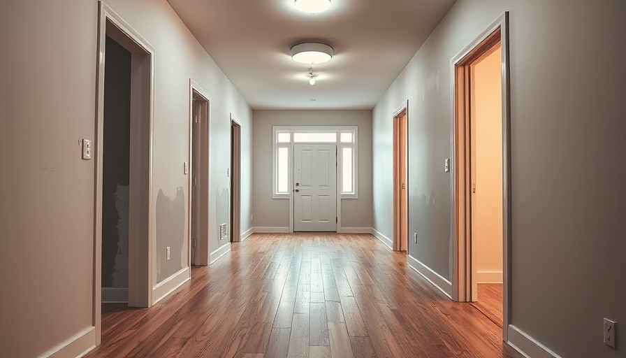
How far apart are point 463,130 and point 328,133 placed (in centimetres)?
552

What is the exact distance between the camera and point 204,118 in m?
5.03

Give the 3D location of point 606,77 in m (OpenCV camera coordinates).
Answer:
(1.15, -0.40, 1.75)

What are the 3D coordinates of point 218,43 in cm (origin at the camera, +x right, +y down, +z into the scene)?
(-102, -145, 478)

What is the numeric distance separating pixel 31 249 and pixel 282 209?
6.96 meters

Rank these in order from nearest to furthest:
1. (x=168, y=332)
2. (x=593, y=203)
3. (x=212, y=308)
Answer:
(x=593, y=203) < (x=168, y=332) < (x=212, y=308)

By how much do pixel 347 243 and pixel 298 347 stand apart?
480cm

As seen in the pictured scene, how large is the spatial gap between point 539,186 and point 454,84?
5.24 ft

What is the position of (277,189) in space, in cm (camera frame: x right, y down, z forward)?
(-71, 21, 900)

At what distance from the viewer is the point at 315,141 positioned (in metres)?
9.02

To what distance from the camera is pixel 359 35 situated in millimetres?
4559

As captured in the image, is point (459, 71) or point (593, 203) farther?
point (459, 71)

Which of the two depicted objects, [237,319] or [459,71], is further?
[459,71]

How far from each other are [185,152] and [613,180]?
3.46 meters

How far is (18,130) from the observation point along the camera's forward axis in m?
1.88

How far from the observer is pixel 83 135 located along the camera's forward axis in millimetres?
2393

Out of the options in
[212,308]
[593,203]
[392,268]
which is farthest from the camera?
[392,268]

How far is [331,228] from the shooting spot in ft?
29.3

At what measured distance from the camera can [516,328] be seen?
8.10ft

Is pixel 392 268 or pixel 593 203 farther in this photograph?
pixel 392 268

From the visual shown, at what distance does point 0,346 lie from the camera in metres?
1.76

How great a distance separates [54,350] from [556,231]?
2443mm

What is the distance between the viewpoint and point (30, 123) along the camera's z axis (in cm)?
196
